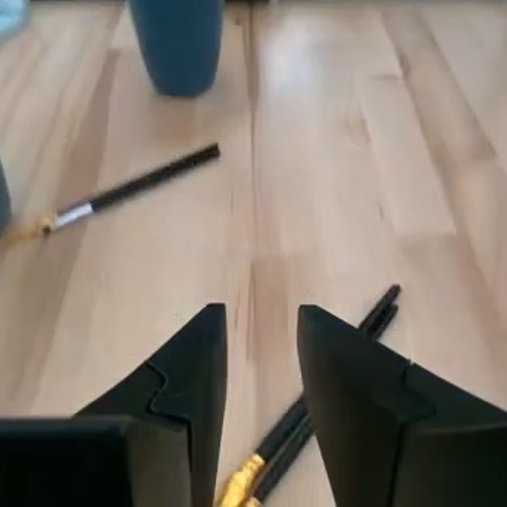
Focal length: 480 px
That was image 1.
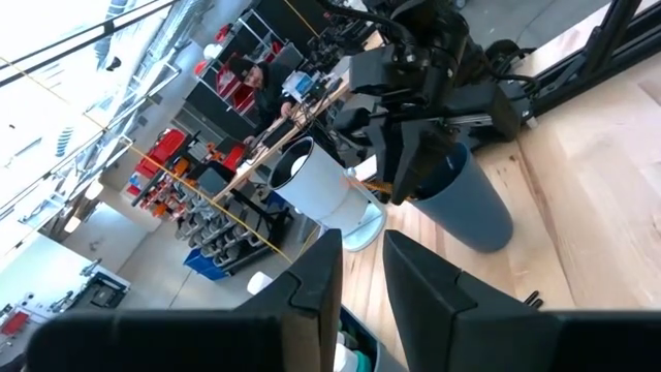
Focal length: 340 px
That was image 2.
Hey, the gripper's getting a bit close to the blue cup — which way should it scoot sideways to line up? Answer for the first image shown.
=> left
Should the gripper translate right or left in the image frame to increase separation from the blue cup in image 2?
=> left
